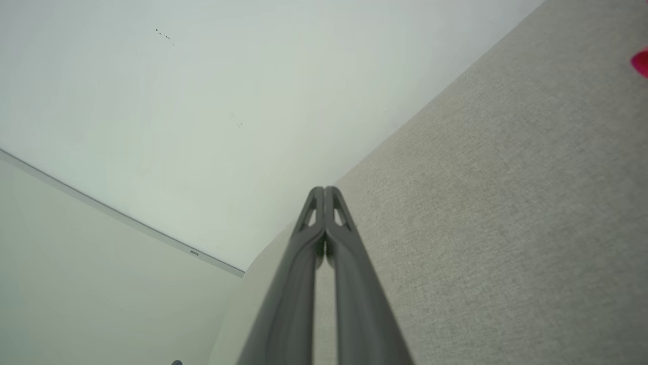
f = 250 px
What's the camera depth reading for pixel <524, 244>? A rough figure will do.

Looks like 17 centimeters.

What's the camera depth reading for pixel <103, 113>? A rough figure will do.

Looks like 71 centimeters.

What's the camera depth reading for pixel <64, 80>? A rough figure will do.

Looks like 66 centimeters.

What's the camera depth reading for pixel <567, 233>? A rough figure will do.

Looks like 15 centimeters.

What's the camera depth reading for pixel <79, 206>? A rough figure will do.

Looks like 95 centimeters.

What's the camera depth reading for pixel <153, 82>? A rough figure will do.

Looks like 63 centimeters.

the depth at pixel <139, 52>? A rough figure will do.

I'd estimate 59 centimeters.

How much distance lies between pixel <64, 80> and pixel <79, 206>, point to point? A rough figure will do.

Around 54 centimeters, point to point.

